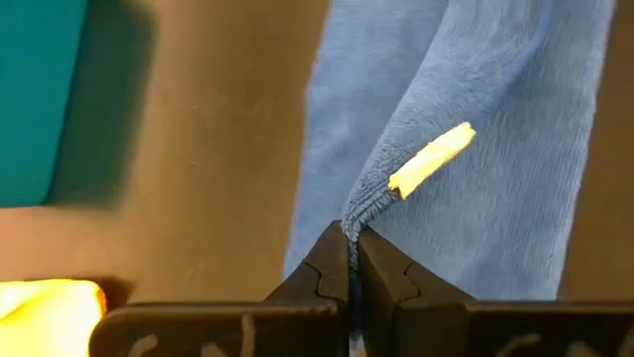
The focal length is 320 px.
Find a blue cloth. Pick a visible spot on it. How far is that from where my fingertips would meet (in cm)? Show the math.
Where the fingertips would meet: at (349, 238), depth: about 11.0 cm
Blue cloth: at (518, 78), depth: about 16.6 cm
Forward = object depth - fingertip depth = 16.6 - 11.0 = 5.6 cm
Right of the fingertips: about 9.4 cm
Down from the fingertips: about -7.3 cm
Straight-line distance = sqrt(forward^2 + right^2 + down^2) = sqrt(5.6^2 + 9.4^2 + (-7.3)^2) = 13.2 cm
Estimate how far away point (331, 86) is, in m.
0.20
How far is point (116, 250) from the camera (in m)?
0.25
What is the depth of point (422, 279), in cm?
6.6
